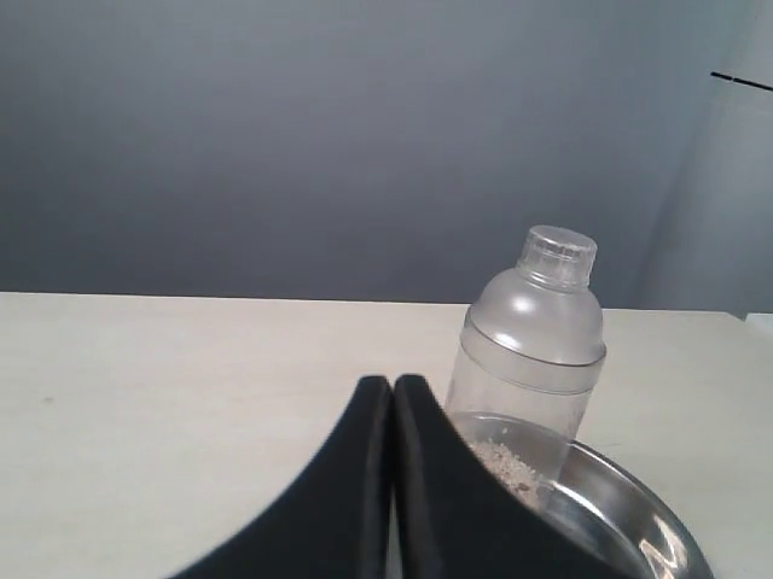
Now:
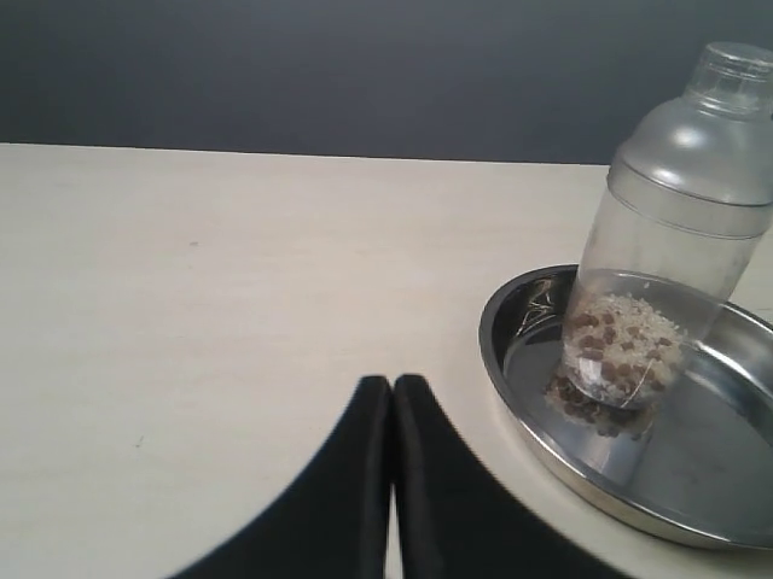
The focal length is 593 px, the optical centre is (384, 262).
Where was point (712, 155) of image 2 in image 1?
[542, 321]
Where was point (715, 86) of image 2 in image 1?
[540, 263]
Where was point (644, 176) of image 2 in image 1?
[489, 339]
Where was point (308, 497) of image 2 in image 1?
on the gripper
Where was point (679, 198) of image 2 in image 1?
[519, 359]
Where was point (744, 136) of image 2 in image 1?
[566, 306]
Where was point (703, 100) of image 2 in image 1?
[531, 274]
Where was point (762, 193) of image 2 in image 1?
[587, 354]
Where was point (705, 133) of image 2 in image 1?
[536, 302]
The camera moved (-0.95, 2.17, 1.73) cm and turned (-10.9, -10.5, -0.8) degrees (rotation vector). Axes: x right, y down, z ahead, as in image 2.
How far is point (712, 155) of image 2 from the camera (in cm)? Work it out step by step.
Same point in image 1: (542, 321)
Lens distortion: small
With the camera's turn undone = (542, 321) rotated by (10.9, 10.5, 0.8) degrees = (666, 211)
Disparity in y = 211 - 155 = 56 px
Pixels from centre = 211 - 262 = -51 px
Depth = (focal length × move down - pixels from centre × move ahead) / disparity = (593 × 2.17 - (-51) × 1.73) / 56 = (1286.81 - (-88.23)) / 56 = 1375.04 / 56 = 24.6 cm
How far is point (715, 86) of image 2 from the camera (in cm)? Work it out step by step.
Same point in image 1: (540, 263)
Lens distortion: small
With the camera's turn undone = (540, 263) rotated by (10.9, 10.5, 0.8) degrees = (669, 148)
Disparity in y = 148 - 86 = 62 px
Pixels from centre = 148 - 262 = -114 px
Depth = (focal length × move down - pixels from centre × move ahead) / disparity = (593 × 2.17 - (-114) × 1.73) / 62 = (1286.81 - (-197.22)) / 62 = 1484.03 / 62 = 23.9 cm
